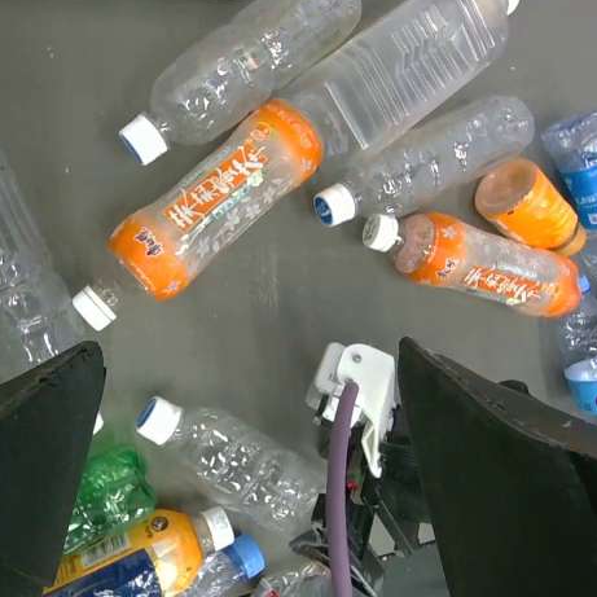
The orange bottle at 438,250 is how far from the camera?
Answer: About 42 cm
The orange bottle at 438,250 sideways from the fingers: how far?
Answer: 16 cm right
